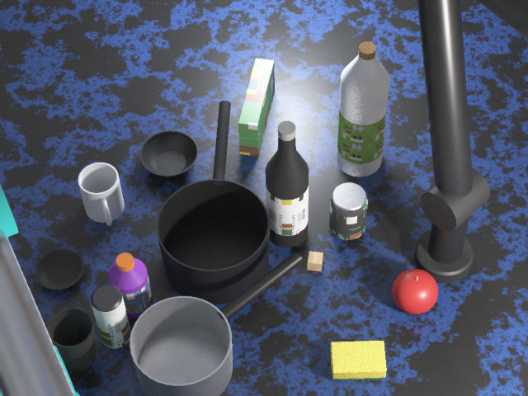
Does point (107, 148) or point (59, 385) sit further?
point (107, 148)

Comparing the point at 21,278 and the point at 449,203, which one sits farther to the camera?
the point at 449,203

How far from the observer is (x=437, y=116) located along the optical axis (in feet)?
5.727

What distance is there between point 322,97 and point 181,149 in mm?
316

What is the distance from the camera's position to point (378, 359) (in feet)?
6.238

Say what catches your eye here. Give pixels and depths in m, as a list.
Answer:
- pot [214, 232]: 2.100 m
- bowl [59, 269]: 2.058 m

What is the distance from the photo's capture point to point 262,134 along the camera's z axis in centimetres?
222.3

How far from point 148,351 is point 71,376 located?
0.138 metres

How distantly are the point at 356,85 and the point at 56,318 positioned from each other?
66.1 cm

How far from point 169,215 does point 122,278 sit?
0.580 feet

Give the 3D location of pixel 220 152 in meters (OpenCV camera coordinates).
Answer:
(-0.080, -0.084, 2.059)

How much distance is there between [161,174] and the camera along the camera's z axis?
7.040 feet

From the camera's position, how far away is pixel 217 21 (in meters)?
2.441

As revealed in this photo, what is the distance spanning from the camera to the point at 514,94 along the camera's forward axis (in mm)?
2295

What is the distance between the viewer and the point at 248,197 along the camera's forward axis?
2.037 metres

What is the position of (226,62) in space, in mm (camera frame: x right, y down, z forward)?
(-79, -287, 2367)

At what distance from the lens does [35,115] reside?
228.8cm
